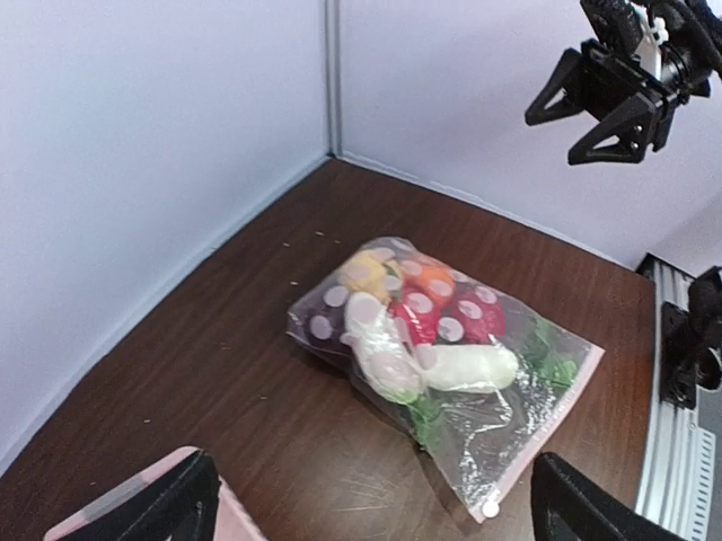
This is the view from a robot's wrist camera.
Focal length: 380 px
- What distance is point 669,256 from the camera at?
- 584 mm
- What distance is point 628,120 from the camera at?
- 217 mm
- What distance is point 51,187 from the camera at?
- 328 mm
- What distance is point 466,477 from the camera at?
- 313 mm
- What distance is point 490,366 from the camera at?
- 385 mm
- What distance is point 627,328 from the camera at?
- 498 mm
